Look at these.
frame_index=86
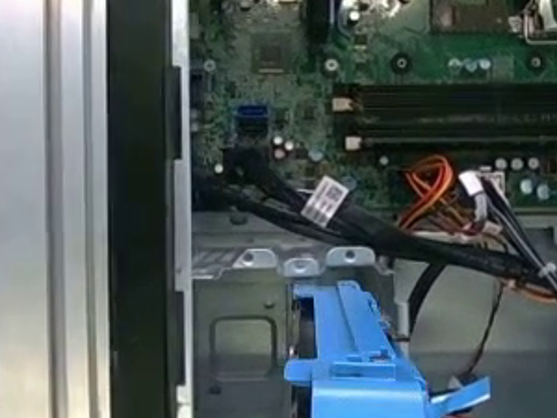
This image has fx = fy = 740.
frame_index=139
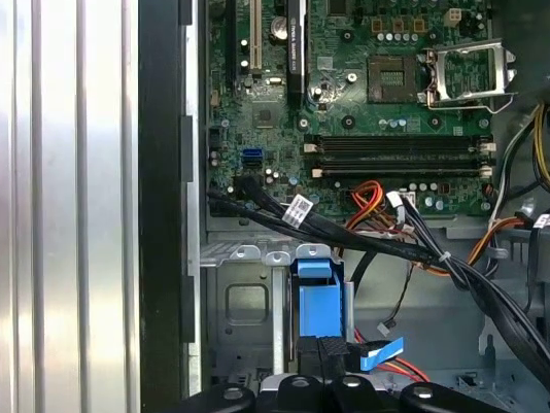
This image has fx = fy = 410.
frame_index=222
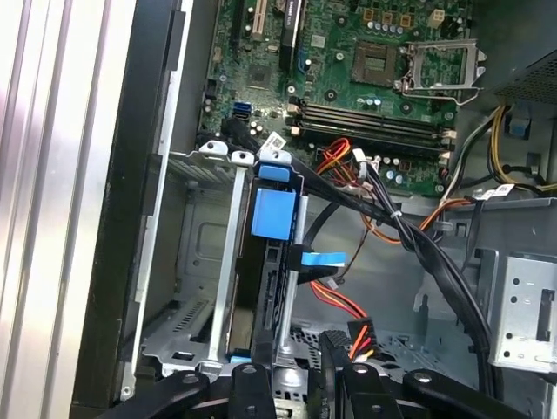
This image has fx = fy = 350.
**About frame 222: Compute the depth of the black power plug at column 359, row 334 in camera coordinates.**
208 mm

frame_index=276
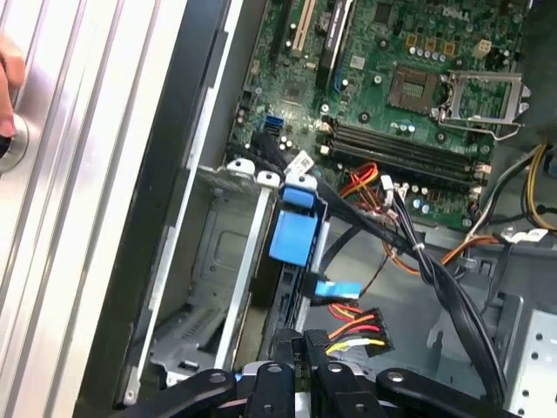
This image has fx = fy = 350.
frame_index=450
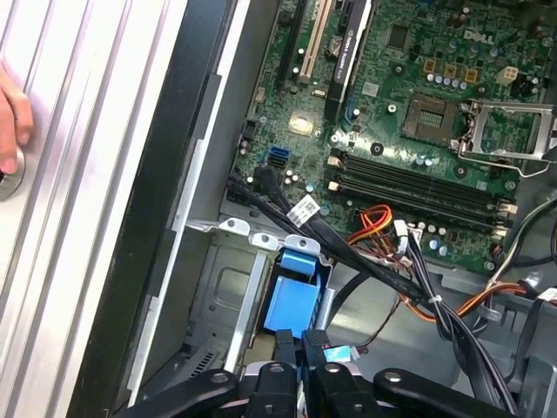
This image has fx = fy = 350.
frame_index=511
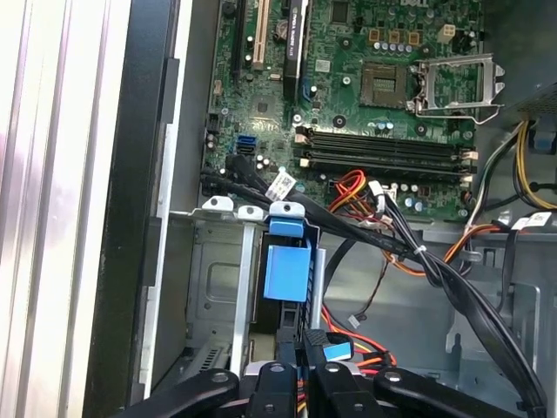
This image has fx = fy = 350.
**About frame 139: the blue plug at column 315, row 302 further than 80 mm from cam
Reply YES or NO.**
YES

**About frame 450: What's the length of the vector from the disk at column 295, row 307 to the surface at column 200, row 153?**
86 mm

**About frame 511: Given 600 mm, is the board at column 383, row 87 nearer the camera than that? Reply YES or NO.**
YES

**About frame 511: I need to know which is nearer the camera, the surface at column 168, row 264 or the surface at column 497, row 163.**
the surface at column 168, row 264

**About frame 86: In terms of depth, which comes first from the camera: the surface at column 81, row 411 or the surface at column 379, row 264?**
the surface at column 379, row 264

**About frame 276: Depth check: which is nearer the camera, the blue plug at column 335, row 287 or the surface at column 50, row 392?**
the blue plug at column 335, row 287

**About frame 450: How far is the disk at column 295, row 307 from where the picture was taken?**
167 mm

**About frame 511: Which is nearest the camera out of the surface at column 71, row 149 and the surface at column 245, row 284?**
the surface at column 245, row 284

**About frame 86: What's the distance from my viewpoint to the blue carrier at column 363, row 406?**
116 mm

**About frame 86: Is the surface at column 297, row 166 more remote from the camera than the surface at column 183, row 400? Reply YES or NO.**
YES

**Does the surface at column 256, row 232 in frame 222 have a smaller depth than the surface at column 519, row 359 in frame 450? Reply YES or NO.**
YES

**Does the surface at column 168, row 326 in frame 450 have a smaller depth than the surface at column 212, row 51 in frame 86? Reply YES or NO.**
YES

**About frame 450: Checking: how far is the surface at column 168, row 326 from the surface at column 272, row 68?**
237 mm

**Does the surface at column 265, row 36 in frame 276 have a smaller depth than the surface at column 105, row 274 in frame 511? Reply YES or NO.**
NO

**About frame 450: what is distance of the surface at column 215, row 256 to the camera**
327 mm

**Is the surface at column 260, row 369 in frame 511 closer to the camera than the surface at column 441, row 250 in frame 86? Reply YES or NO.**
YES

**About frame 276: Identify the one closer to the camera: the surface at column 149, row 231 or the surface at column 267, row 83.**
the surface at column 149, row 231

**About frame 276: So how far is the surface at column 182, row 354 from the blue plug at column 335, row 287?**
105 mm

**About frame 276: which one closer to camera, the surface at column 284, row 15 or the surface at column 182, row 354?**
the surface at column 182, row 354

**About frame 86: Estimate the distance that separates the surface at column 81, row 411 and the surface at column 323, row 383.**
336 mm

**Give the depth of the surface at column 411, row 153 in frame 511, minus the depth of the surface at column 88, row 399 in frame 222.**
137 mm

